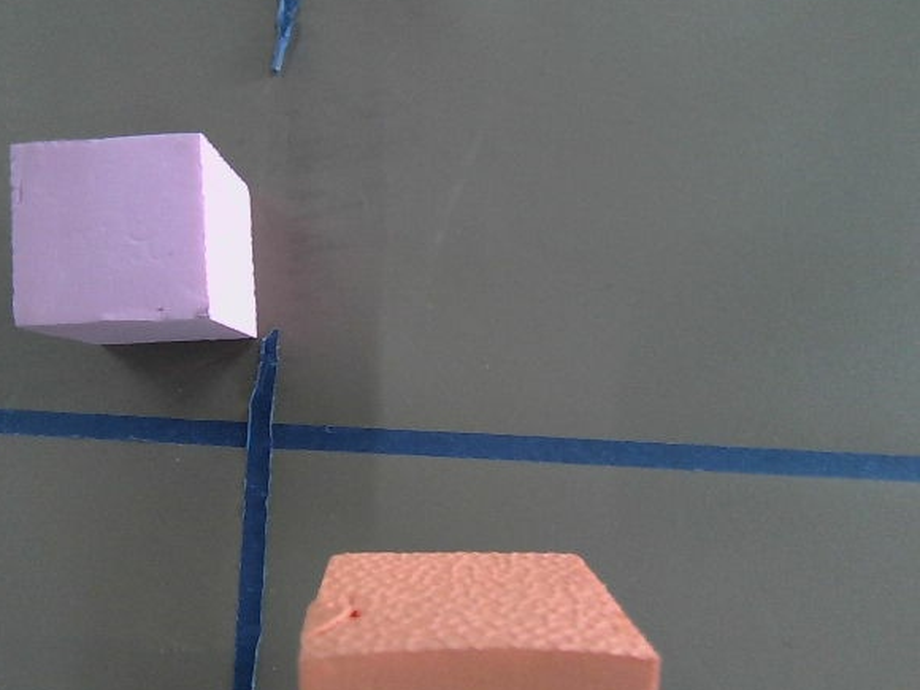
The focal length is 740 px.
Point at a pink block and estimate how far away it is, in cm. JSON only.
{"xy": [132, 226], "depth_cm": 23.3}
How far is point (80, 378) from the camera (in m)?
0.288
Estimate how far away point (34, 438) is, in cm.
28.7
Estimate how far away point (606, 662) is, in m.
0.112
